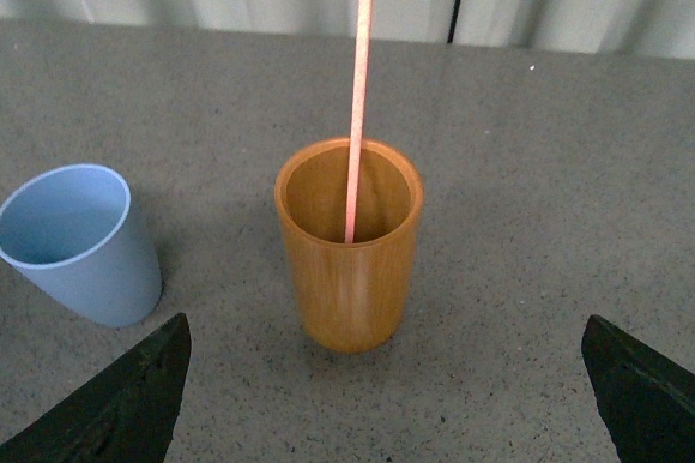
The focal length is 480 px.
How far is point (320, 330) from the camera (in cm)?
30.5
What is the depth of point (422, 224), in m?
0.397
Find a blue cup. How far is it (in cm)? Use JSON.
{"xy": [70, 229], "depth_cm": 31.9}
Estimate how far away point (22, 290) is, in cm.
36.2
